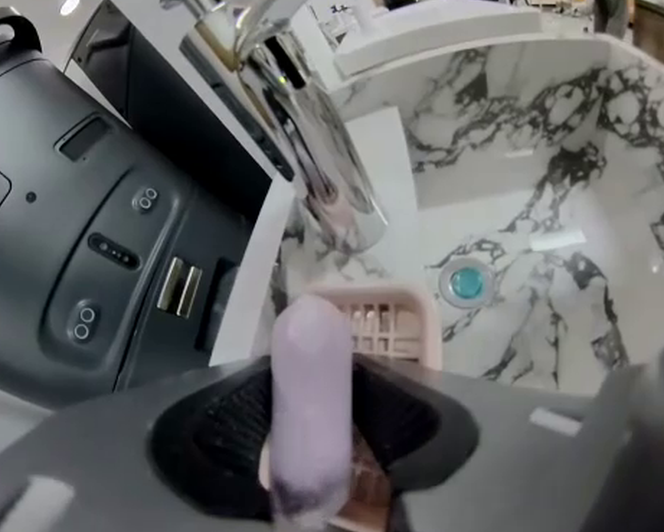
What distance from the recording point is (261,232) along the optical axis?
15.1 centimetres

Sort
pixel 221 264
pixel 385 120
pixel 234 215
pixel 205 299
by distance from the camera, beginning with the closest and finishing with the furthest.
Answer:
pixel 385 120
pixel 205 299
pixel 221 264
pixel 234 215

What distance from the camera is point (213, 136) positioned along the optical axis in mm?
432

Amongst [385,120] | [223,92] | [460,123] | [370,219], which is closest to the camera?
[223,92]

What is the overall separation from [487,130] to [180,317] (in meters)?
0.564

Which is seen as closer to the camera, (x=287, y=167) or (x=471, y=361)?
(x=287, y=167)

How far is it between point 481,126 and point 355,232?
27.4cm

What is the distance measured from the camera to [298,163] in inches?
3.79

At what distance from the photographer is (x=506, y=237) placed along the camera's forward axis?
0.743ft

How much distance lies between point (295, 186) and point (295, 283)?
62 mm

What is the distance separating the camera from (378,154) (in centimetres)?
19.3

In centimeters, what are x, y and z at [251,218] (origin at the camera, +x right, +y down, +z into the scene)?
(-23.0, -13.6, 58.5)

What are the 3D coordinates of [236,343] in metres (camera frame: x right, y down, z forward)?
(-0.054, 0.046, 0.116)

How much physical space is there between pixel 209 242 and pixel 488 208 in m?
0.489

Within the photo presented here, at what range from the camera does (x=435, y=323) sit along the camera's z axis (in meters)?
0.099

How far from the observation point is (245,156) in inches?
18.92

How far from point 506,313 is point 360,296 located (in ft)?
0.604

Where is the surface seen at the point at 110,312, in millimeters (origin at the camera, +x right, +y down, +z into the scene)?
(-321, 75, 223)

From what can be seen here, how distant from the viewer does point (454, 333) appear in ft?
0.697

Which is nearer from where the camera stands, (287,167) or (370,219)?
(287,167)

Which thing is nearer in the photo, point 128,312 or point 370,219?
point 370,219

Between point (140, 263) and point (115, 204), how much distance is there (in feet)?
0.353

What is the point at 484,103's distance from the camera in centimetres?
20.8
